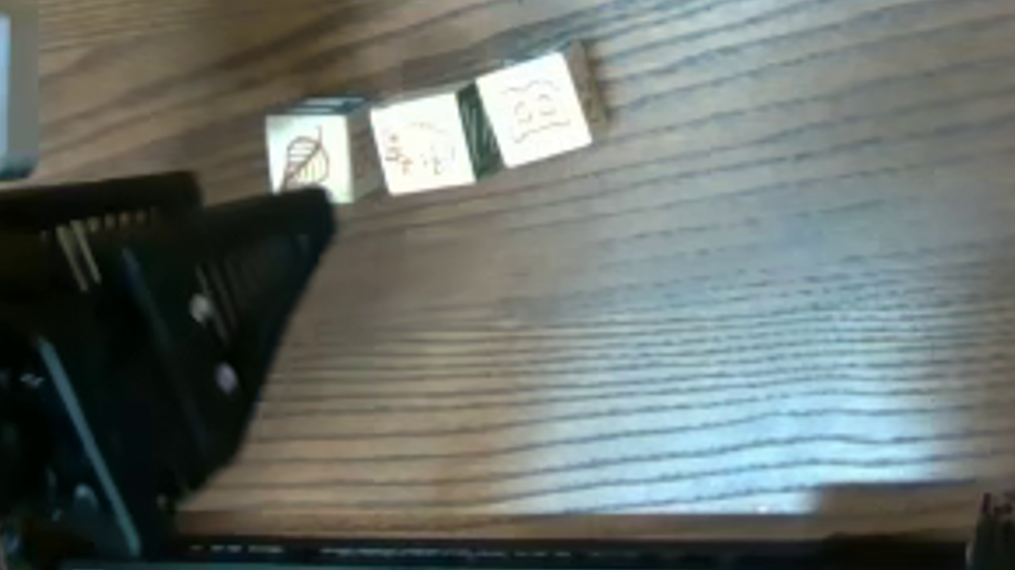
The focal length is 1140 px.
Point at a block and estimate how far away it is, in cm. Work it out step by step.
Location: (537, 96)
Opposite edges: (492, 123), (595, 88)
Span in the image = √((595 − 492)² + (123 − 88)²) = 109 px
Actual span ≈ 3.4 cm
Distance from the camera = focal length × actual span / span in the image = 1140 × 3.4 / 109 = 35.6 cm
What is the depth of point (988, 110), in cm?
34.3
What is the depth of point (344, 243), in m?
0.420
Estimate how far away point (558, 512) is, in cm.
41.7
